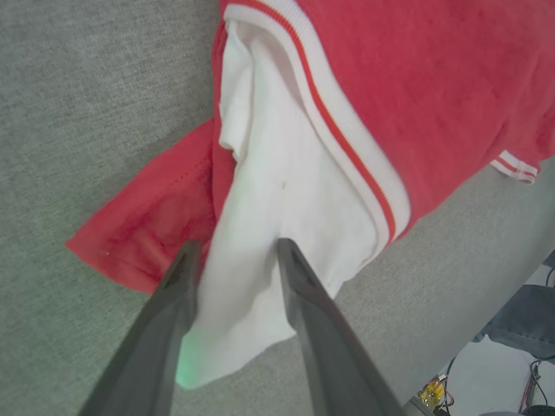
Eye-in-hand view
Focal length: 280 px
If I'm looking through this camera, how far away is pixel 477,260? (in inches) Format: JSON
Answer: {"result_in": 10.1}
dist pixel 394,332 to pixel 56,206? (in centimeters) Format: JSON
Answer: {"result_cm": 22.7}
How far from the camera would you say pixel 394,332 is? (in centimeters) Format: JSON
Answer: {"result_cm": 21.9}
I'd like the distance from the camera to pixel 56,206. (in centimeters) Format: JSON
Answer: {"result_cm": 10.2}
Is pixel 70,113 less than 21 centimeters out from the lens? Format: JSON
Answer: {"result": true}
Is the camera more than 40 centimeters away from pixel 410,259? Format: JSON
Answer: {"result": false}
